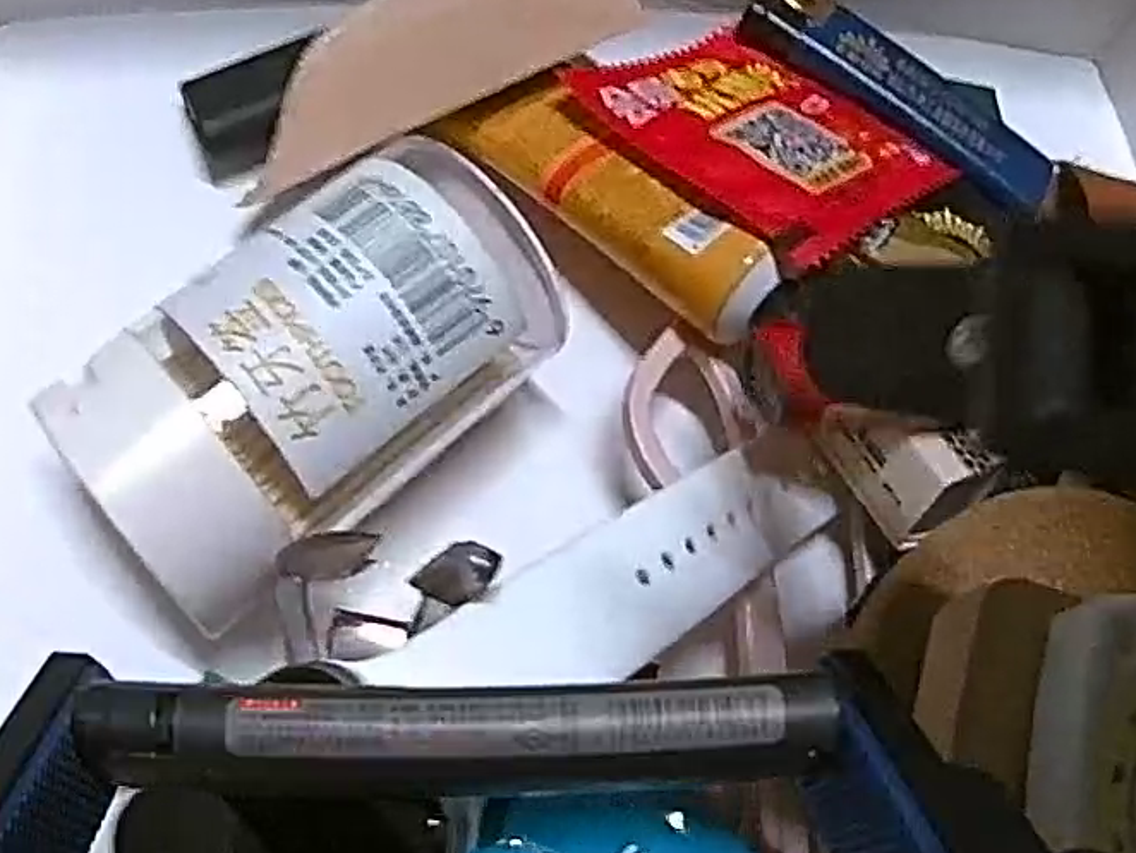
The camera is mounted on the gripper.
Suppose the picture is mirrored left-to-right. Is the red snack packet at <778, 155> then to the left or right of the white bottle at <301, 380>?
A: left
B: right
A
Sweeping your gaze up the frame from its lower edge, which would you notice first, the white bottle at <301, 380> or the red snack packet at <778, 155>?
A: the red snack packet
B: the white bottle
B
If the white bottle at <301, 380> is tapped gently on its right side as the camera sees it, so it shifts a bit, are the red snack packet at <778, 155> and the white bottle at <301, 380> further apart or closer together afterwards?
A: closer together
B: further apart
B
